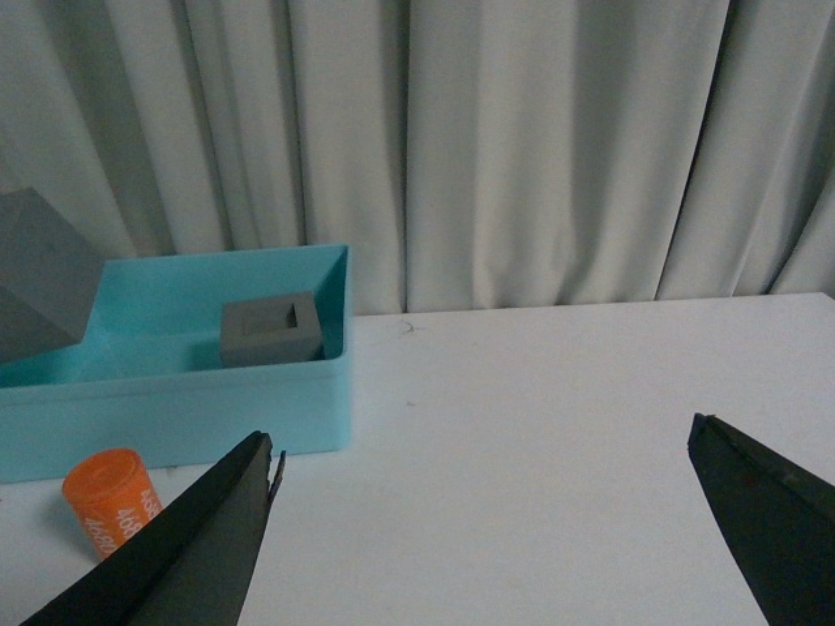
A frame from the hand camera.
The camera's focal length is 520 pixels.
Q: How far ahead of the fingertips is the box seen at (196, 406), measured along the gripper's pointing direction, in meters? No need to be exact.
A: 0.24 meters or so.
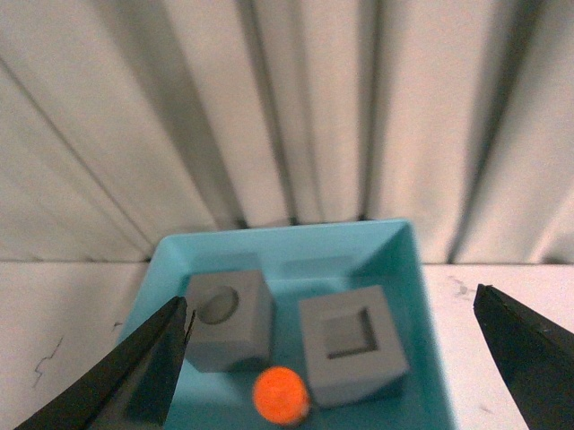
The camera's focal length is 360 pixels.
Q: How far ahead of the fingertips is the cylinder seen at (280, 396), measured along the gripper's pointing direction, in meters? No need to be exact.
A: 0.12 meters or so.
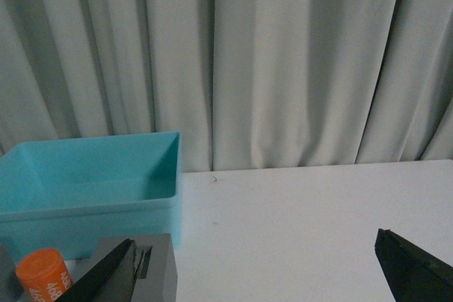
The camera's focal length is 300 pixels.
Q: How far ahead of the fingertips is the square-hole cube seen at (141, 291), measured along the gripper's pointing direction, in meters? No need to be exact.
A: 0.12 meters or so.
